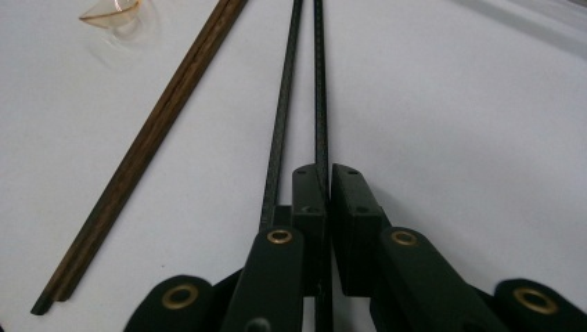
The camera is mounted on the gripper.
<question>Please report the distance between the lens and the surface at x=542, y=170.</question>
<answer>0.111 meters</answer>
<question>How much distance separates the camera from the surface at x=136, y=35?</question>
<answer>0.159 meters</answer>
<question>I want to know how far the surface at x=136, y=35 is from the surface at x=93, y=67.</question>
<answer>0.027 meters</answer>
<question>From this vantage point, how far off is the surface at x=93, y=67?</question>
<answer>0.152 meters</answer>
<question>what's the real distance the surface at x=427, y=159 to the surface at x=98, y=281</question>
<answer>0.132 meters</answer>
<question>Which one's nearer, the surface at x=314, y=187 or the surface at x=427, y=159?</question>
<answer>The surface at x=314, y=187</answer>
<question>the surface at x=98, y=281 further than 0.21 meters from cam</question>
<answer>No</answer>
